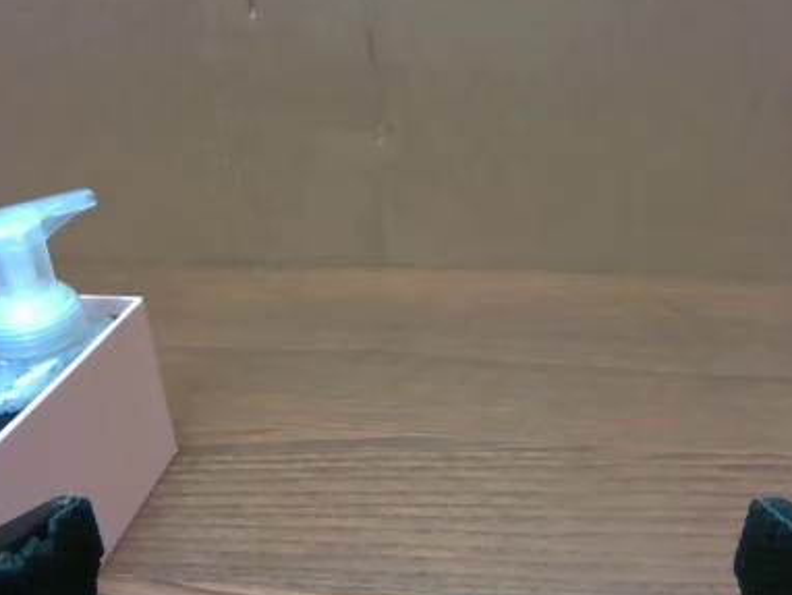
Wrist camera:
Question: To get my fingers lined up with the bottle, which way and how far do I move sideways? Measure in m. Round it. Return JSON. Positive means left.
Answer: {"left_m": 0.17}

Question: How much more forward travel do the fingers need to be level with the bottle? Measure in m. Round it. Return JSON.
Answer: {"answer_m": 0.19}

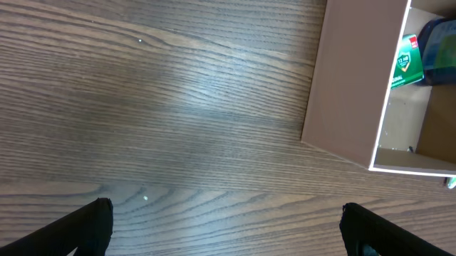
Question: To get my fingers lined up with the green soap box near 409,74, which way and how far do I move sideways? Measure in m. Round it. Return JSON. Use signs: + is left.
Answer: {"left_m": -0.21}

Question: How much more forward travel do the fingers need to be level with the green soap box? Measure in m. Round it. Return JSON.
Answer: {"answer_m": 0.19}

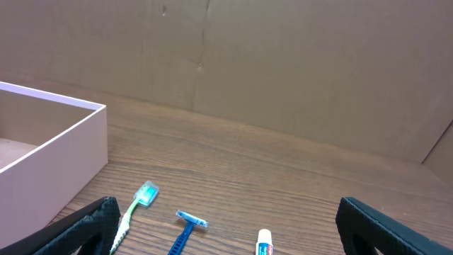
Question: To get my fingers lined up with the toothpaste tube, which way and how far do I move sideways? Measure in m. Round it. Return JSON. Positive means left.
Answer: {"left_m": -0.05}

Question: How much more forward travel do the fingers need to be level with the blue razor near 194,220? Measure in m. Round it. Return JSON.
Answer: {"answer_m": 0.15}

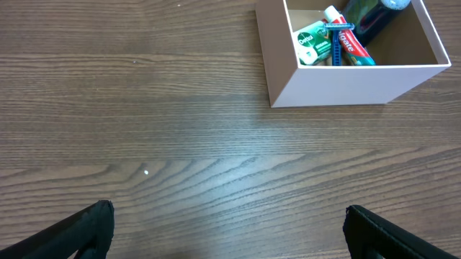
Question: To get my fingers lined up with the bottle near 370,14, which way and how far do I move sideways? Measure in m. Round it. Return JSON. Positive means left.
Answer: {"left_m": -0.19}

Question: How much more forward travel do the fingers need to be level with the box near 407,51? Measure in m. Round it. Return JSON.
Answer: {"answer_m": 0.26}

